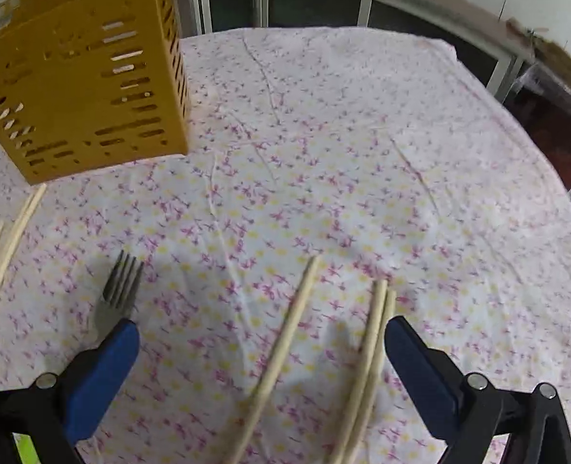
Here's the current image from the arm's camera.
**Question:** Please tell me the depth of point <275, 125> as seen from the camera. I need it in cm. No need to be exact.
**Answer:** about 22 cm

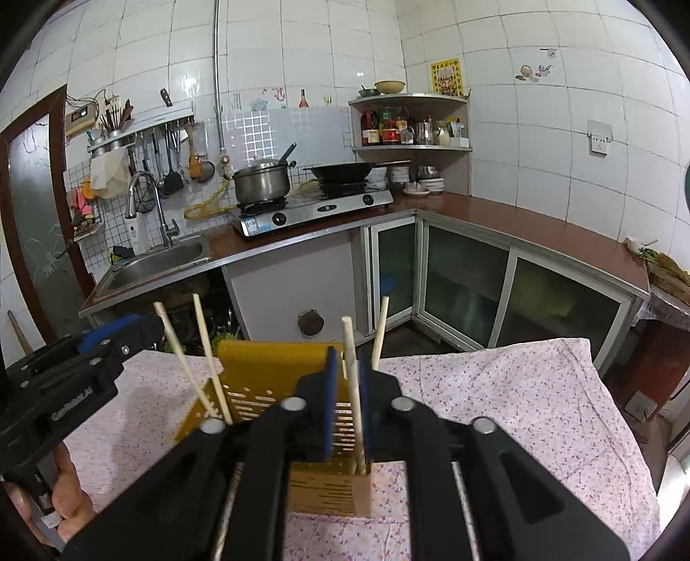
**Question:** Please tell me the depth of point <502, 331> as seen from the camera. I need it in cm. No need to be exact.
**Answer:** about 100 cm

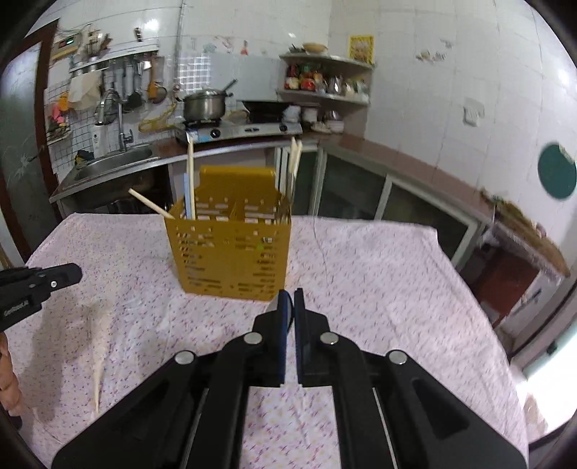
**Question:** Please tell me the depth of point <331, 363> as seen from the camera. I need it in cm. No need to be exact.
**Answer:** about 7 cm

